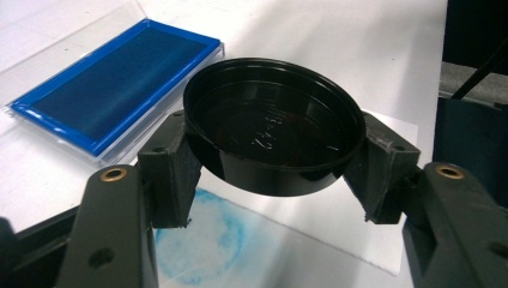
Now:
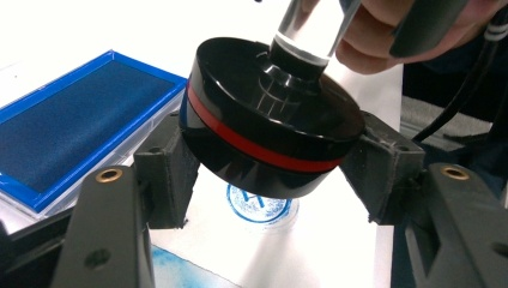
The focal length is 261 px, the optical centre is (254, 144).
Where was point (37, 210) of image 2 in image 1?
[95, 155]
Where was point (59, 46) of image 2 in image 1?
[99, 20]
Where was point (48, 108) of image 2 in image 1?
[95, 72]
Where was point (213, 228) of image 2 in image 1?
hidden
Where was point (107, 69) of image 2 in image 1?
[143, 36]
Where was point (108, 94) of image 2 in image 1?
[146, 57]
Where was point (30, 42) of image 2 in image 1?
[75, 19]
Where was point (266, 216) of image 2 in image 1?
hidden
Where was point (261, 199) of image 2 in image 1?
hidden
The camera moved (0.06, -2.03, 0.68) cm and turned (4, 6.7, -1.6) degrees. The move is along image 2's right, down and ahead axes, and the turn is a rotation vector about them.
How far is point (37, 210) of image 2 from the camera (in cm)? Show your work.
In image 1: (95, 155)
Lens distortion: small
Without the rotation = (95, 155) rotated by (-4, -6.7, 1.6) degrees = (48, 170)
Parallax in y = 170 - 210 = -40 px
Pixels from centre = 170 - 144 = 26 px
Depth = (focal length * move down - pixels from centre * move ahead) / parallax = (261 * (-2.03) - 26 * 0.68) / (-40) = (-529.83 - 17.68) / (-40) = -547.51 / (-40) = 13.7 cm
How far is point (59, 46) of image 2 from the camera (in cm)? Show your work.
In image 1: (99, 20)
Lens distortion: small
Without the rotation = (99, 20) rotated by (-4, -6.7, 1.6) degrees = (64, 28)
Parallax in y = 28 - 46 = -18 px
Pixels from centre = 28 - 144 = -116 px
Depth = (focal length * move down - pixels from centre * move ahead) / parallax = (261 * (-2.03) - (-116) * 0.68) / (-18) = (-529.83 - (-78.88)) / (-18) = -450.95 / (-18) = 25.1 cm
